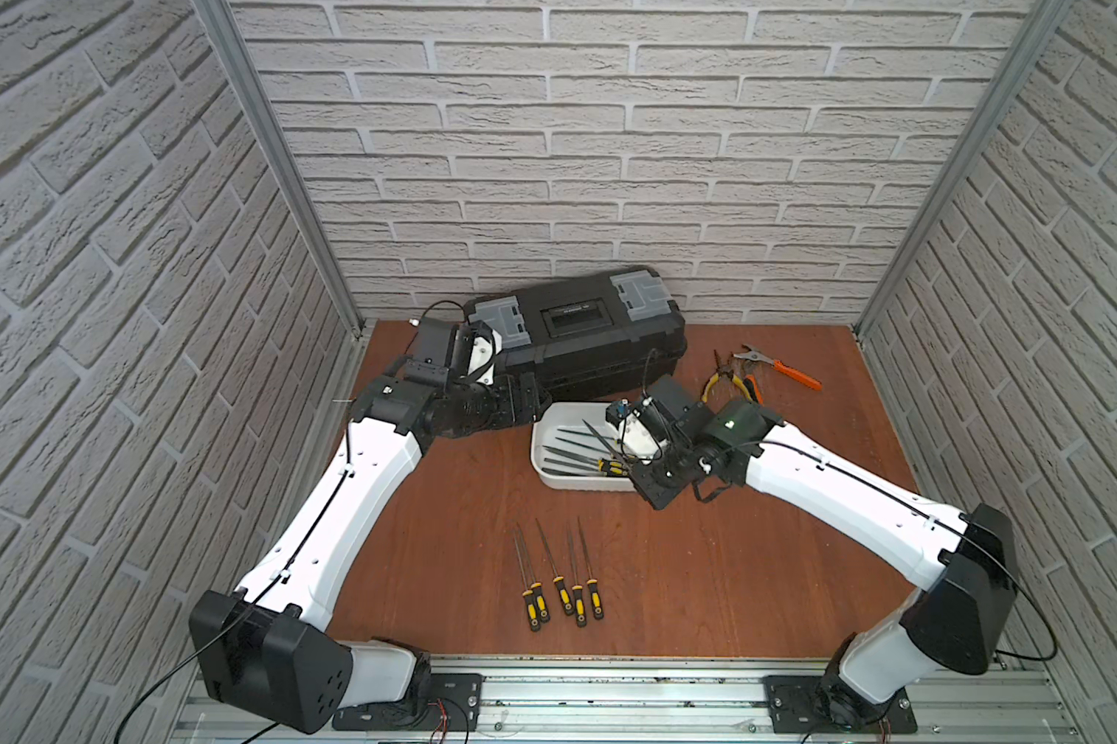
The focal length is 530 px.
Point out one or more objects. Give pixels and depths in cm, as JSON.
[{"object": "aluminium front rail frame", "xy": [715, 703], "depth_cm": 77.1}, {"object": "orange handled pliers", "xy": [749, 356], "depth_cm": 116.1}]
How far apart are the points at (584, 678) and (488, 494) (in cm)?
34.0
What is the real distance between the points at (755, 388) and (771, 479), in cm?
61.3
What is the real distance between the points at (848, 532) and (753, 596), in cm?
41.6
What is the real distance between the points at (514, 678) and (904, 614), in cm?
54.1
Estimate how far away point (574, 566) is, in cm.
87.7
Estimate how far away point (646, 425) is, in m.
0.634
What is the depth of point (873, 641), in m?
0.590
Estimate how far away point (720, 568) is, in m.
0.887
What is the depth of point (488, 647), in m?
0.806
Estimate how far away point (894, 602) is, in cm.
85.7
